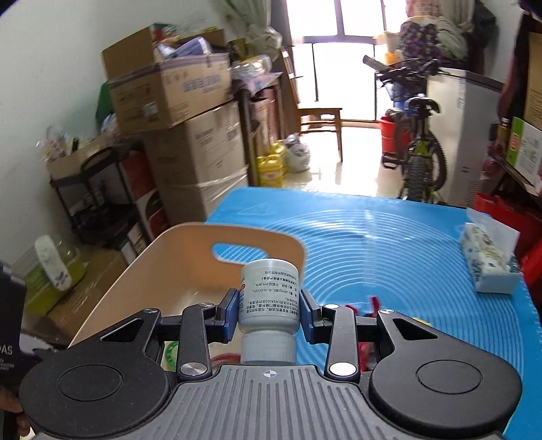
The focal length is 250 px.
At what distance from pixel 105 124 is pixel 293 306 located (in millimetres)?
1250

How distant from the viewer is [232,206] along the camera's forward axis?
588 millimetres

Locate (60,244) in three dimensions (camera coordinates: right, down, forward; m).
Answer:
(-0.751, 0.019, 0.679)

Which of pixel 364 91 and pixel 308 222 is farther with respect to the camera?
pixel 364 91

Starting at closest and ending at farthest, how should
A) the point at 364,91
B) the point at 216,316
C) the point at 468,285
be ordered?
1. the point at 216,316
2. the point at 468,285
3. the point at 364,91

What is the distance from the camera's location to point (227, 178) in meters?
1.09

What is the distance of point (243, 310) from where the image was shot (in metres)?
0.12

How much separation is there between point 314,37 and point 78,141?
2725 mm

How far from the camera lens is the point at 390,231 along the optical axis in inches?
17.86

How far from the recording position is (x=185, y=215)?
1061 mm

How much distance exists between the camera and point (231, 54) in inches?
53.27

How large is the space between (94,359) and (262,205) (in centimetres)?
53.3

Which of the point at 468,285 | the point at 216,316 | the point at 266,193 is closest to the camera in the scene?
the point at 216,316

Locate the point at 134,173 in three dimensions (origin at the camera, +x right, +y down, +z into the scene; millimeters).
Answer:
(-565, -271, 926)

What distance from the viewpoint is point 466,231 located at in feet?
1.20

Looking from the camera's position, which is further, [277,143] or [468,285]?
[277,143]

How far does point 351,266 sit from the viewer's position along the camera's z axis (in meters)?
0.40

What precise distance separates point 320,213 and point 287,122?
1574 mm

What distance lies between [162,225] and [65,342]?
2.400 ft

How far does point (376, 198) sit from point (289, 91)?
1.50 meters

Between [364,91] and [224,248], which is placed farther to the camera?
[364,91]

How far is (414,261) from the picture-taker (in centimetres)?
38.4

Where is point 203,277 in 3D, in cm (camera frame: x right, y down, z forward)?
(-10.2, 5.9, 37.5)
